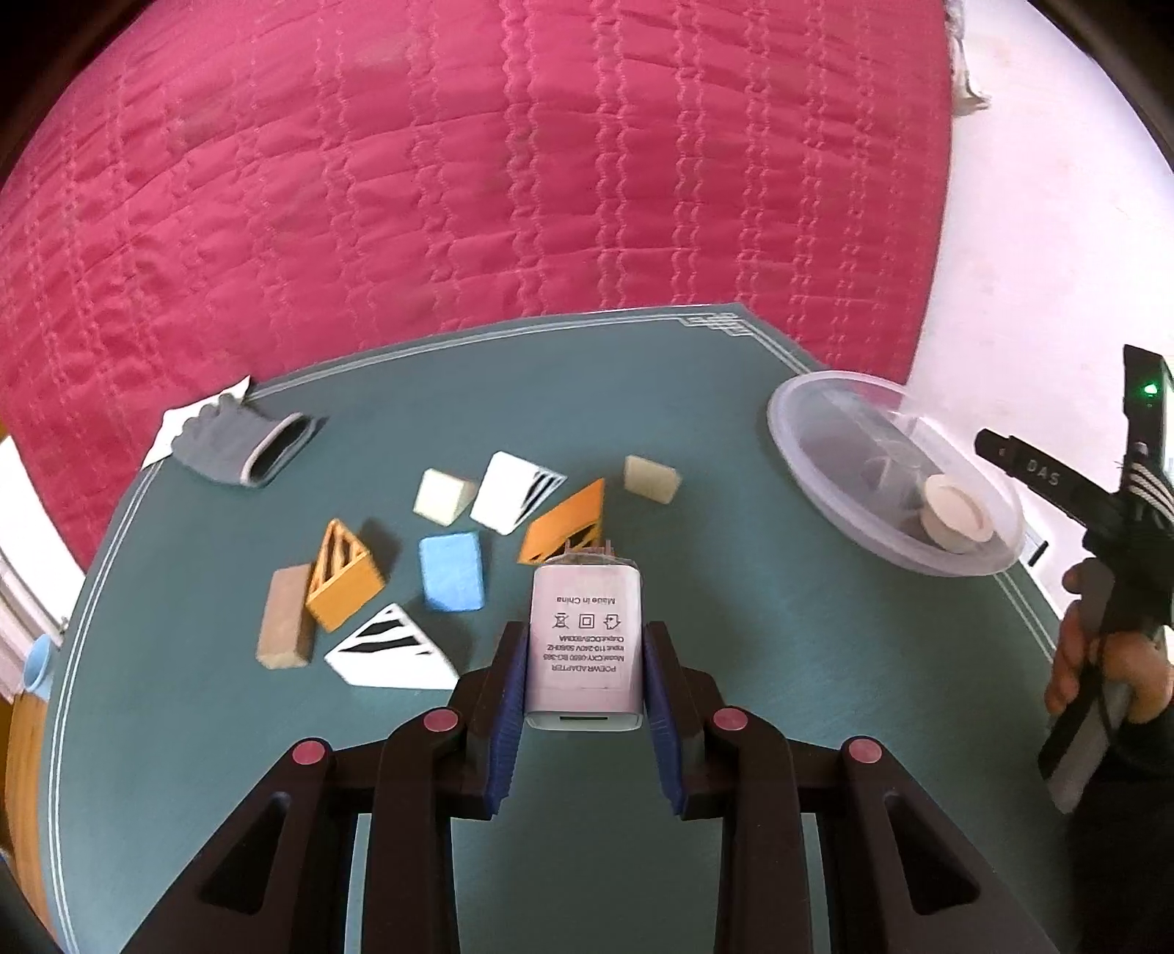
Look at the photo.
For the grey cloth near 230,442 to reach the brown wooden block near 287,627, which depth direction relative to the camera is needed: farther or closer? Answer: closer
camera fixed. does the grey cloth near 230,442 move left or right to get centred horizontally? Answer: right
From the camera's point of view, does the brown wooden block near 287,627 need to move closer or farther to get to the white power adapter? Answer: closer
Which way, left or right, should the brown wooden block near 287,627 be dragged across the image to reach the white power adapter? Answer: right
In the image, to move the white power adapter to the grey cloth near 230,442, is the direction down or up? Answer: up
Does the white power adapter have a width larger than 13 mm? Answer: yep
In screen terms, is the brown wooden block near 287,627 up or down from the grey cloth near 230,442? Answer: down
